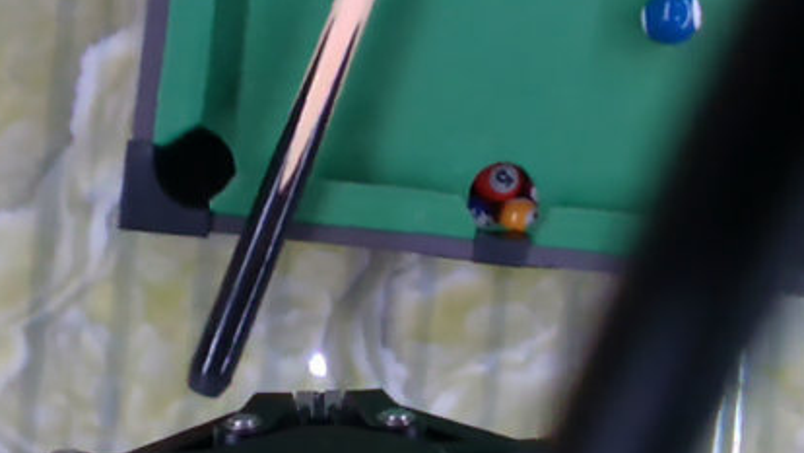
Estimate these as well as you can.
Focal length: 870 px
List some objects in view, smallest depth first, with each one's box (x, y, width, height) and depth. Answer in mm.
1. orange billiard ball: [499, 198, 39, 35], 439 mm
2. red billiard ball: [474, 163, 60, 39], 439 mm
3. blue billiard ball: [468, 196, 29, 33], 440 mm

